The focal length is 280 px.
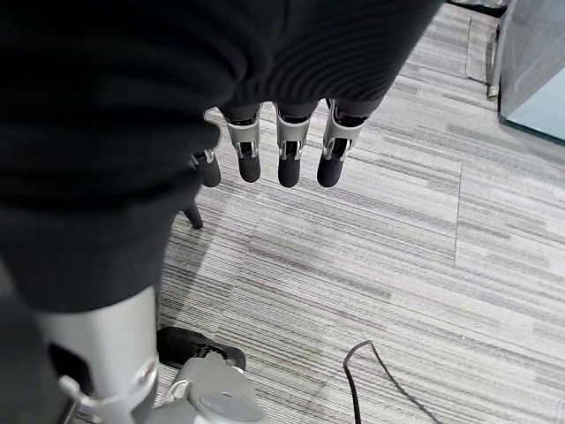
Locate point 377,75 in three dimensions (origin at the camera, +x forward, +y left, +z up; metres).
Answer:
(0.072, -0.028, 0.039)

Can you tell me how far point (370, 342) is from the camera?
0.554 m

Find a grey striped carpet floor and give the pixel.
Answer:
[371,238]

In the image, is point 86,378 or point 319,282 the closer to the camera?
point 86,378

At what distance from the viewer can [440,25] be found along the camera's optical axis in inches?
36.41

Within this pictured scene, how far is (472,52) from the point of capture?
884mm

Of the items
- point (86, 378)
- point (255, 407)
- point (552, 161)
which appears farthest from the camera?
point (552, 161)

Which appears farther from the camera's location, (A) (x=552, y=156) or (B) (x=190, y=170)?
(A) (x=552, y=156)

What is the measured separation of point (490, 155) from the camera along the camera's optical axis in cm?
73.8

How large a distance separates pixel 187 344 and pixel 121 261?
1.699 feet

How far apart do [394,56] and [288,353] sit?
0.556m

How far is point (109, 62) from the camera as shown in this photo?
1.63 inches

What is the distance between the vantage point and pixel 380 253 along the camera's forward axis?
24.56 inches

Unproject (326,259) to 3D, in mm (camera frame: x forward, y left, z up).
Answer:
(615, -125, -73)

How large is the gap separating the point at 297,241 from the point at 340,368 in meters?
0.265

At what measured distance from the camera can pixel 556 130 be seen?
0.714 meters

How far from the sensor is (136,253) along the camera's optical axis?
0.184 ft

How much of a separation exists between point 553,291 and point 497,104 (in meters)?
0.537
